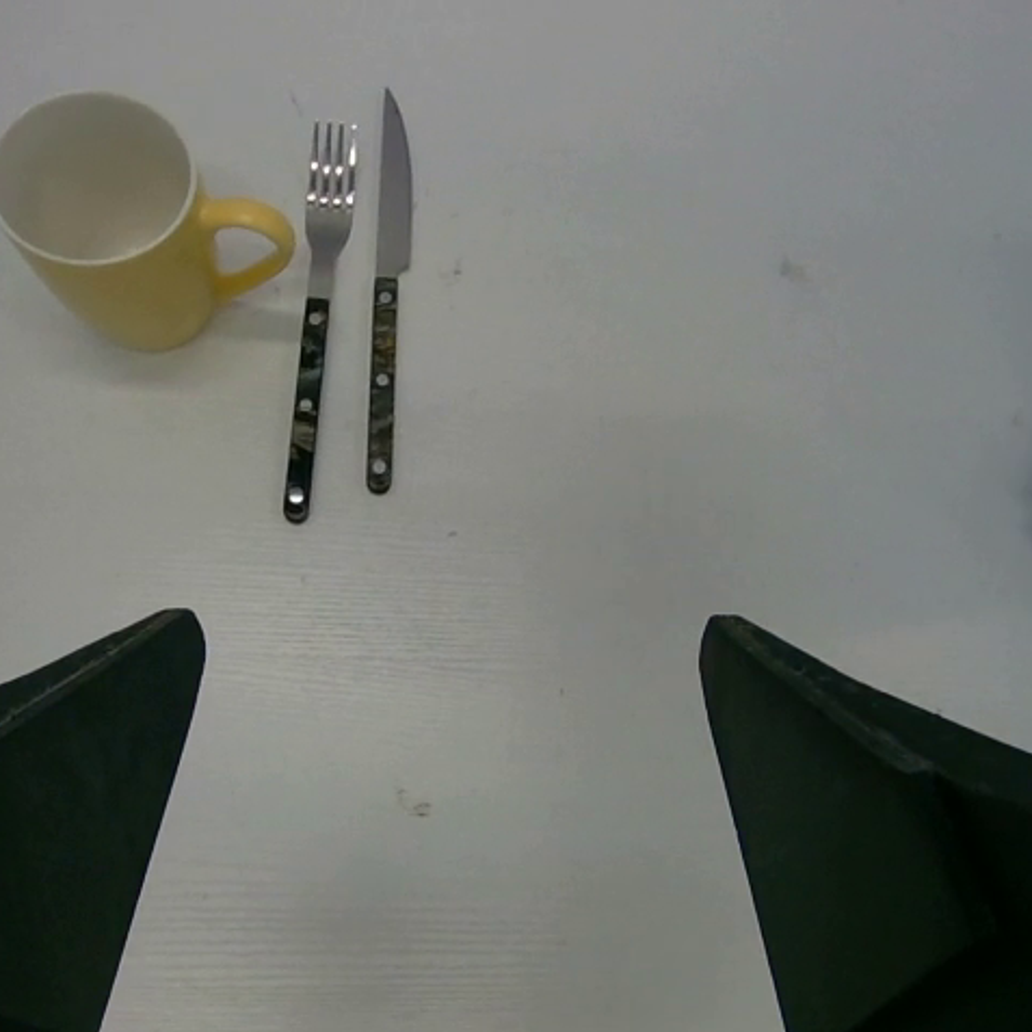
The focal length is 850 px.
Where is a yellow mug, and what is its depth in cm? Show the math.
Location: (98, 200)
Edges: (64, 299), (185, 150)
Size in pixels = sqrt((185 - 64)**2 + (299 - 150)**2) = 192 px
Real size ~ 7.9 cm
Depth = focal length * real size / size in pixels = 850 * 7.9 / 192 = 35.0 cm
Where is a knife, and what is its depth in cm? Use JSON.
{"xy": [397, 184], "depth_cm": 45.7}
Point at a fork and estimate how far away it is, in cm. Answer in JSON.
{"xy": [329, 206], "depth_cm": 44.9}
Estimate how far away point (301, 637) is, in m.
0.40
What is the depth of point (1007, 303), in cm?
49.0
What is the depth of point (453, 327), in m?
0.44
